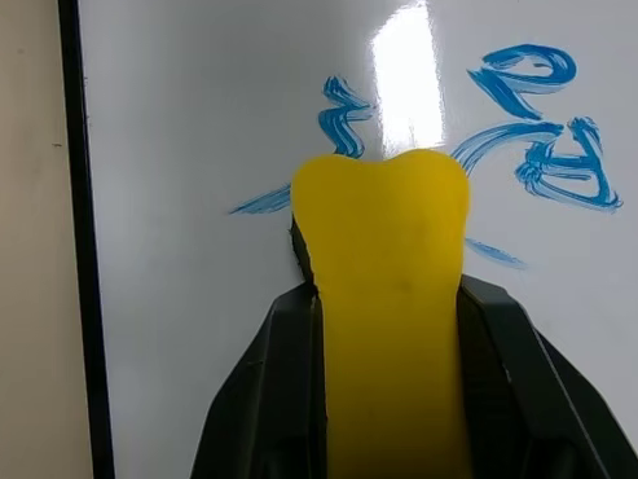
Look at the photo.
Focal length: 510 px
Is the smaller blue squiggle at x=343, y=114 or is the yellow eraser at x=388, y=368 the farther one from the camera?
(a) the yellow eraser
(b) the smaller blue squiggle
b
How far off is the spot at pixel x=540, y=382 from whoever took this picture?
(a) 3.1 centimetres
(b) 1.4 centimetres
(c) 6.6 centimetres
c
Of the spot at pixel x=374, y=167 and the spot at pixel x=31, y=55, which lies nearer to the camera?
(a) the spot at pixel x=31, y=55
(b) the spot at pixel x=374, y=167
b
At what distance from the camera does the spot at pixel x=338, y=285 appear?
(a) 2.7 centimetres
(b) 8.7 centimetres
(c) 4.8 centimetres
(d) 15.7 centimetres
b
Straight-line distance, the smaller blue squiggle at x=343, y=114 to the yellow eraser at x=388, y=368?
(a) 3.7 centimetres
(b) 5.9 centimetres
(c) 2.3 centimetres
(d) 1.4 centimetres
b
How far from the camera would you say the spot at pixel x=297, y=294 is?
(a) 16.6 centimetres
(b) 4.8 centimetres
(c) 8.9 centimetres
c
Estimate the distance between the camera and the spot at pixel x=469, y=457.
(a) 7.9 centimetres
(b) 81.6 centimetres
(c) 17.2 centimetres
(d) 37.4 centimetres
a
